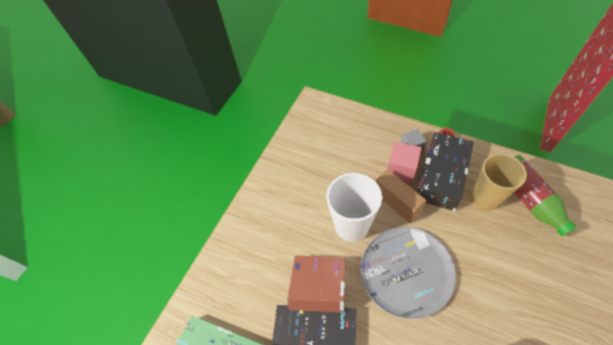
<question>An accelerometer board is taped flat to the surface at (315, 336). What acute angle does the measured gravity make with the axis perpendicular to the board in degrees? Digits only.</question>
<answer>0</answer>
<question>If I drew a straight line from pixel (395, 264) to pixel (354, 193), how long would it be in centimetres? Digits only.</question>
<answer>14</answer>
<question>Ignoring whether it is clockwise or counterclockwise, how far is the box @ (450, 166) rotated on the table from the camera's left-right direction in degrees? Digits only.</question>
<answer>68</answer>
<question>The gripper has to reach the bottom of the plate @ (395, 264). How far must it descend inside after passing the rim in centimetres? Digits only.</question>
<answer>1</answer>
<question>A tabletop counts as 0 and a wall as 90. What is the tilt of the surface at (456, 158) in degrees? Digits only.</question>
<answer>0</answer>
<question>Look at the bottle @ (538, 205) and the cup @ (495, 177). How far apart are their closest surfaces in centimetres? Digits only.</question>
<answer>2</answer>
